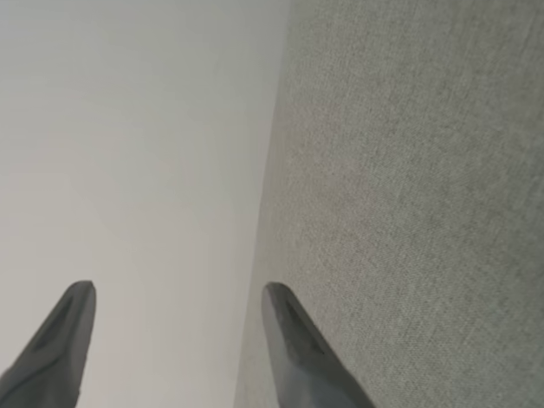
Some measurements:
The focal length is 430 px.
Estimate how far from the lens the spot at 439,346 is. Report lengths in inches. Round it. Approximately 7 inches.
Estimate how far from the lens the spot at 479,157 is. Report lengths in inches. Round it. Approximately 6 inches.
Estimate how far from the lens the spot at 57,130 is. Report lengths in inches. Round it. Approximately 20 inches.
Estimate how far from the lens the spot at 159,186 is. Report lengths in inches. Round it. Approximately 23 inches.
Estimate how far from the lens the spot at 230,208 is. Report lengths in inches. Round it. Approximately 25 inches.
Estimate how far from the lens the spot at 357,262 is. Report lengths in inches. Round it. Approximately 9 inches.
